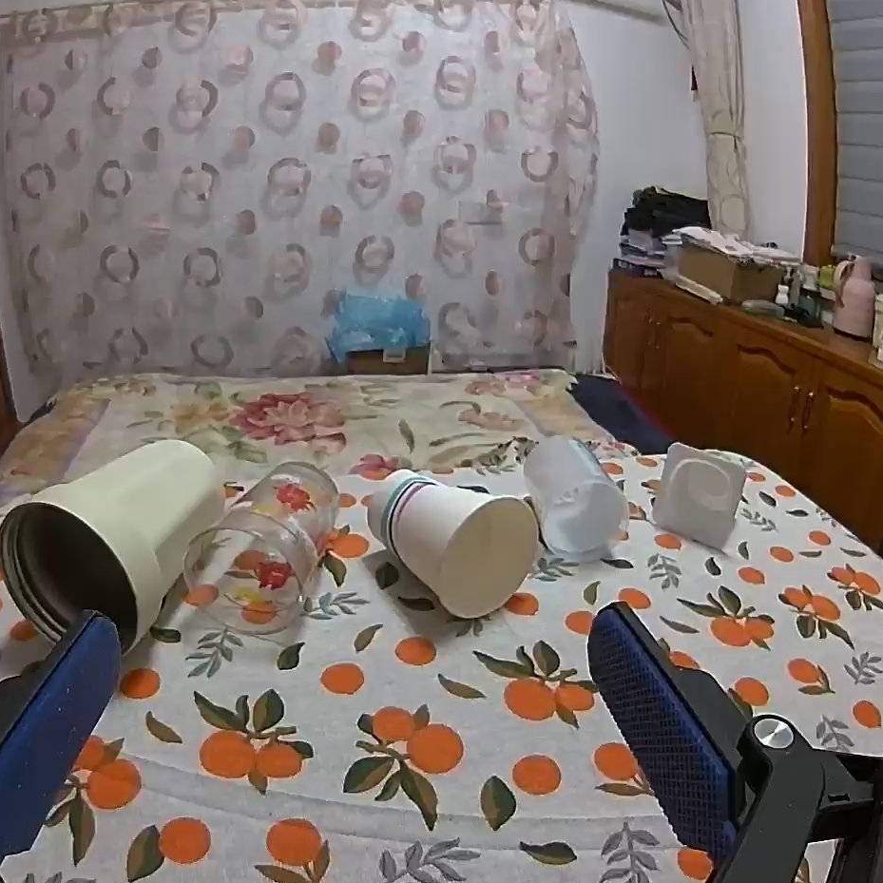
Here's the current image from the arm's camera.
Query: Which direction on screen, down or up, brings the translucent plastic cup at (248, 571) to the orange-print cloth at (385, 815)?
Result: down
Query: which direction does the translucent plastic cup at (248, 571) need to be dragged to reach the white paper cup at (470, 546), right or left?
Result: right
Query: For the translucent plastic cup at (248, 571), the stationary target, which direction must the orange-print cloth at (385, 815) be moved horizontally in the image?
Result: left
